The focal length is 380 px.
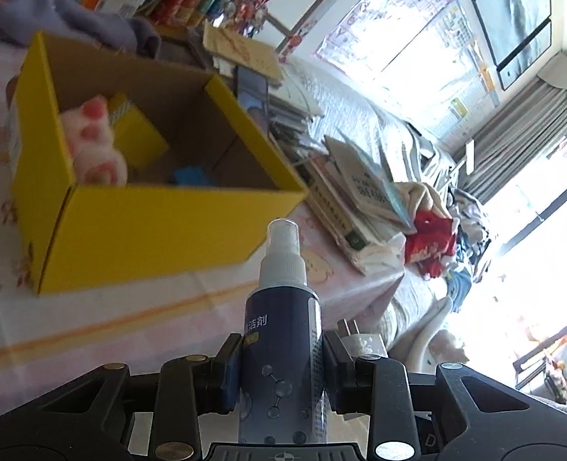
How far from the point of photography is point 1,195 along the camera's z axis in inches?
10.48

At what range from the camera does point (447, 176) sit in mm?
2640

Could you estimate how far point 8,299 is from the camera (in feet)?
0.718

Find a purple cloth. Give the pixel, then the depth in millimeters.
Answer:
[73, 16], 463 millimeters

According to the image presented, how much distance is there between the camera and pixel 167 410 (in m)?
0.071

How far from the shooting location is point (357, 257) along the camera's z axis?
607 millimetres

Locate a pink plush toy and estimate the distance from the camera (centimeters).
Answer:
(96,142), 29.6 centimeters

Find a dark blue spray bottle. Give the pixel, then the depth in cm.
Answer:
(282, 331), 12.5 cm

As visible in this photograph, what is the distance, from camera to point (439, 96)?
2.164 metres

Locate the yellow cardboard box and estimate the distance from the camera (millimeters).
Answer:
[164, 230], 274 millimeters

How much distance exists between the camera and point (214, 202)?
281 millimetres

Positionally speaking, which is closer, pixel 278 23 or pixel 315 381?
pixel 315 381

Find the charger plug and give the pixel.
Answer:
(358, 341)

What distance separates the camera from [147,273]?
1.024 ft

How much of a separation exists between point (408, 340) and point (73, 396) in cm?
185.8

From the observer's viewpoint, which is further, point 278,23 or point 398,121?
point 398,121

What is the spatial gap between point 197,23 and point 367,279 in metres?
0.728

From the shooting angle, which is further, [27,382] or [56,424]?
[27,382]

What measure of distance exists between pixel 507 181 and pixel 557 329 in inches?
66.52

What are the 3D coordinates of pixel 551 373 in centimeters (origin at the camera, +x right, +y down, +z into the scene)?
(247.9, 128.5, 264.2)

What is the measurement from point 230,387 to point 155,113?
16.11 inches

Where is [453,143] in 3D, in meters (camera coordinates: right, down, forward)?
(1.480, -0.776, 3.010)
